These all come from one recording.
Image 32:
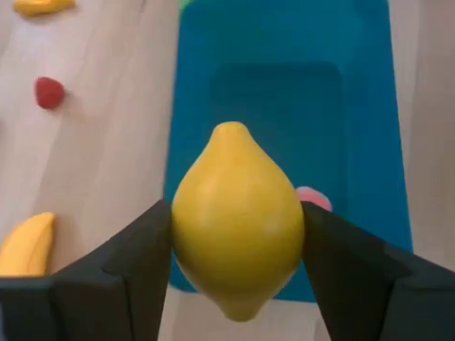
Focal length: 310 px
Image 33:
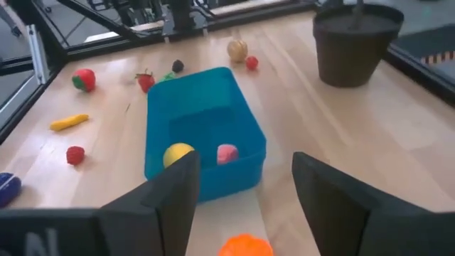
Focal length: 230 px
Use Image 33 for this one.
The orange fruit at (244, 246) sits 19.8 cm from the camera.
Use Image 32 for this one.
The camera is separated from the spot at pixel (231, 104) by 25.7 cm.
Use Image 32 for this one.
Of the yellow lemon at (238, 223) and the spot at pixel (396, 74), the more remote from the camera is the spot at pixel (396, 74).
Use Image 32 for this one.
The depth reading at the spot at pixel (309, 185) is 23.6 cm.
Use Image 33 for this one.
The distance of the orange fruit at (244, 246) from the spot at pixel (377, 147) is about 21.3 cm.
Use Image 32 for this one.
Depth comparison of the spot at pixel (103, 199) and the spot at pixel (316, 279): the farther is the spot at pixel (103, 199).
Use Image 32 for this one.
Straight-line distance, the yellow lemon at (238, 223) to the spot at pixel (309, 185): 15.9 cm.
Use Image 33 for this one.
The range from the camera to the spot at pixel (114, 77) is 54.5 cm.
